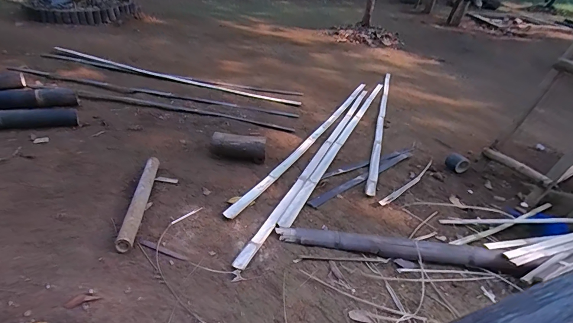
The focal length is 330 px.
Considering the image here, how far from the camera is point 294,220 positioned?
1355 mm

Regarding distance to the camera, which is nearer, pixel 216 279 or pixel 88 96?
pixel 216 279

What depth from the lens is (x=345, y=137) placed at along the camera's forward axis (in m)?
2.223

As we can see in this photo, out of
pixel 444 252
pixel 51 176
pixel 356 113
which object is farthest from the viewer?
pixel 356 113

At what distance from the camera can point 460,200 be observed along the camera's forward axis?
1.685 m

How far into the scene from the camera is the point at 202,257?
1.105 m

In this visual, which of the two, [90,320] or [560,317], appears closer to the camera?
[560,317]

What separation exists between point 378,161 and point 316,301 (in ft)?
3.735

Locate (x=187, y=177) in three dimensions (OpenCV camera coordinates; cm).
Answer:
(-47.4, 7.5, 154.2)

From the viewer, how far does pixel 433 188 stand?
1810 mm

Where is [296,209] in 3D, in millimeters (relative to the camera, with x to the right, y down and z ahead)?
(41, 207, 1426)

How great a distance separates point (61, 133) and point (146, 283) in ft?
4.129

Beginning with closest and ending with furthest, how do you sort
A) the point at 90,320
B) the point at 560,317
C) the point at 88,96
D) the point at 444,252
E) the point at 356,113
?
the point at 560,317, the point at 90,320, the point at 444,252, the point at 88,96, the point at 356,113

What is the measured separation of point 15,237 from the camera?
3.323ft

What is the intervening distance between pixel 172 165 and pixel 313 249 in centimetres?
84.4

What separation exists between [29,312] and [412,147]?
211.9 centimetres

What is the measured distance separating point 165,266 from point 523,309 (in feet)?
3.264

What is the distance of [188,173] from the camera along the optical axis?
5.166 feet

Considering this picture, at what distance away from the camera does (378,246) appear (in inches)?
48.89

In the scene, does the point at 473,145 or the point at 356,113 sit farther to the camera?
the point at 356,113

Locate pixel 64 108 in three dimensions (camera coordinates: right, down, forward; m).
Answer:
(-1.392, -0.333, 1.976)

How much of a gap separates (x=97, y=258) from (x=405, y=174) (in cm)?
157.0

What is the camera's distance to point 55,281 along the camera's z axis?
90.8 centimetres
